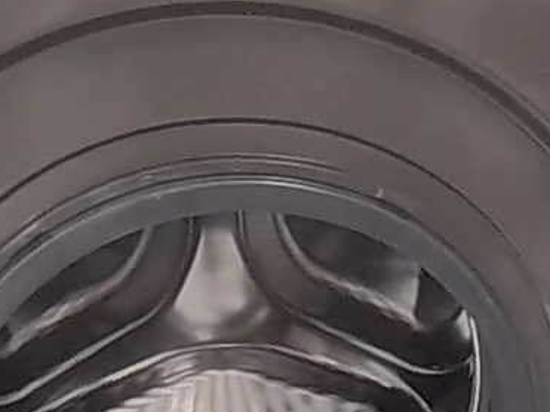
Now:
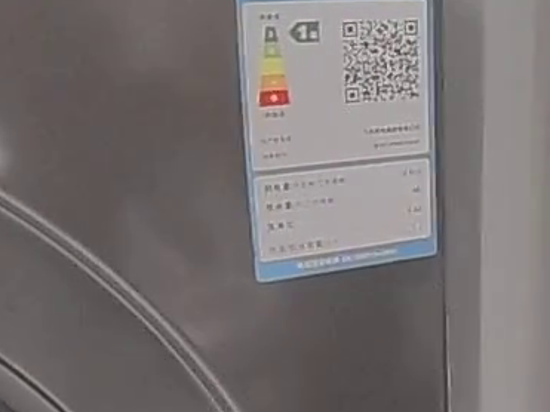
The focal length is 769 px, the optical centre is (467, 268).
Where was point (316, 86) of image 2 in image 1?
out of view
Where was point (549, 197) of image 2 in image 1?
out of view
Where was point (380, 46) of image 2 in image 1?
out of view
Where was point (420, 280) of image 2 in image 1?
out of view
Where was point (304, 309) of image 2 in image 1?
out of view
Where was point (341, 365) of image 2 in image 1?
out of view
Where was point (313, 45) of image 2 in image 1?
out of view
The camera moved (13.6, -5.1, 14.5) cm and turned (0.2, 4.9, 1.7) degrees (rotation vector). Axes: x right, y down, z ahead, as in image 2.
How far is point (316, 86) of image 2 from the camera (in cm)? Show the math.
In image 1: out of view, so can't triangulate
Depth ≈ 24.0 cm
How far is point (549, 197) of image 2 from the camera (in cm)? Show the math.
In image 1: out of view, so can't triangulate
Depth ≈ 87.9 cm
